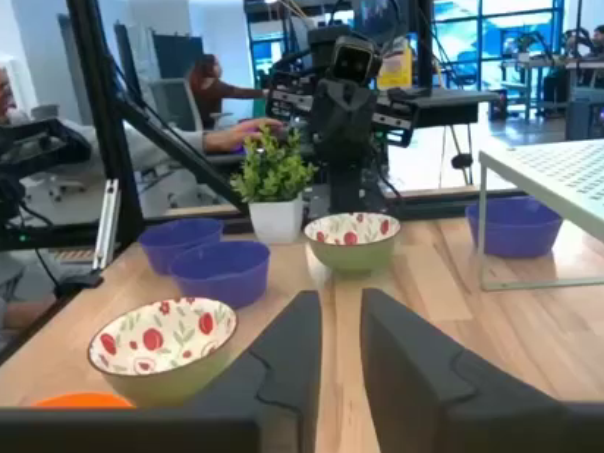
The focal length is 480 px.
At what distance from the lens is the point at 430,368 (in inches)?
2.73

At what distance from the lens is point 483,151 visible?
47.4cm

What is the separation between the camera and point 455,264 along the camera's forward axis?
0.586 metres

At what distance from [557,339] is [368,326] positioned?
0.396 m

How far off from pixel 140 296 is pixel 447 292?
366 millimetres

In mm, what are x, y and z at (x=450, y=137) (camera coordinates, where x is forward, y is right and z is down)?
(1455, 453, -272)

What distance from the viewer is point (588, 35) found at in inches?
154.84

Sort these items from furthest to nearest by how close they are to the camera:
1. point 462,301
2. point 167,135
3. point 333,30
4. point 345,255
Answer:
point 167,135
point 333,30
point 345,255
point 462,301

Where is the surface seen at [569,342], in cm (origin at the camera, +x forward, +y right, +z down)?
(41.3, 23.3, 10.1)

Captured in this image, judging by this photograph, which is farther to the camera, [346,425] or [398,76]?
[398,76]

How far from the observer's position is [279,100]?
0.591 metres

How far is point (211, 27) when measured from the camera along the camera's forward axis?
4.032m

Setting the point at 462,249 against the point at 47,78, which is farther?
the point at 47,78

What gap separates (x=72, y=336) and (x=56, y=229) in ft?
1.233

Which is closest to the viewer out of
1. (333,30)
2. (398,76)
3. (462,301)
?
(462,301)

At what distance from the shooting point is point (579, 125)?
164.92 inches

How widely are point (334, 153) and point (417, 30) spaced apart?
1.963 ft

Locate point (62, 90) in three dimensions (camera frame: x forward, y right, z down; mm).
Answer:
(4038, -2049, -1166)

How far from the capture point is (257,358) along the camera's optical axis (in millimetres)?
71

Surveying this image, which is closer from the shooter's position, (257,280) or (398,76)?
(257,280)

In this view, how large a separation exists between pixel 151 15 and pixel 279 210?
3940 millimetres

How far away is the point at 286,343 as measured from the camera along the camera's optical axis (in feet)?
0.249

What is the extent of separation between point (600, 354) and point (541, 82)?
460.0 centimetres
